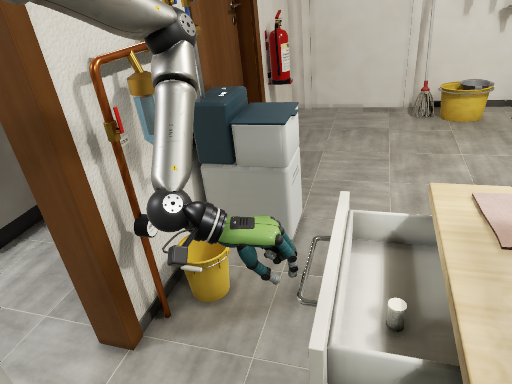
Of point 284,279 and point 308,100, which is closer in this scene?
point 284,279

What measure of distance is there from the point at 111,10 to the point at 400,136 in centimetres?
273.0

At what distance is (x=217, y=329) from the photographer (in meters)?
1.44

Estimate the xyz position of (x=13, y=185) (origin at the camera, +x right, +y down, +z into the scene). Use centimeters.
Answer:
(-138.9, -3.7, 213.5)

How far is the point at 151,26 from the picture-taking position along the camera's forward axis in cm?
60.9

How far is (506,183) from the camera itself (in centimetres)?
216.0

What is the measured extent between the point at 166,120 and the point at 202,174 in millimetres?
1206

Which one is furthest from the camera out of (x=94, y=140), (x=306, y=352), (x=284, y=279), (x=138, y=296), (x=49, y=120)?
(x=284, y=279)

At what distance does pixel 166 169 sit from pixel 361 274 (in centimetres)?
38.2

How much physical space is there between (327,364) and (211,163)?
137.0 centimetres

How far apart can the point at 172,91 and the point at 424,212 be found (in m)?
1.73

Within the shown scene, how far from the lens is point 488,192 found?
2.085 ft

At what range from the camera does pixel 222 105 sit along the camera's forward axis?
1601 mm

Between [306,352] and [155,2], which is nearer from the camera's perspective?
[155,2]

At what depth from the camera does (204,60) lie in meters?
1.80

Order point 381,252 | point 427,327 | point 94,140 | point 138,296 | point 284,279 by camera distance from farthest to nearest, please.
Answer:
point 284,279, point 138,296, point 94,140, point 381,252, point 427,327

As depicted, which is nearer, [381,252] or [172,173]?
[172,173]

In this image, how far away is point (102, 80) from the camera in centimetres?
117.5

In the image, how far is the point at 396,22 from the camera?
10.438 ft

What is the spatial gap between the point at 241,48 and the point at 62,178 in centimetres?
186.2

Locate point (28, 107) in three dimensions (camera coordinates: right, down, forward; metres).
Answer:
(-0.581, -0.216, 0.953)

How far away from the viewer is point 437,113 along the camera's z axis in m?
3.28

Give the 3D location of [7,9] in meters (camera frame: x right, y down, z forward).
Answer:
(-0.565, -0.415, 0.848)
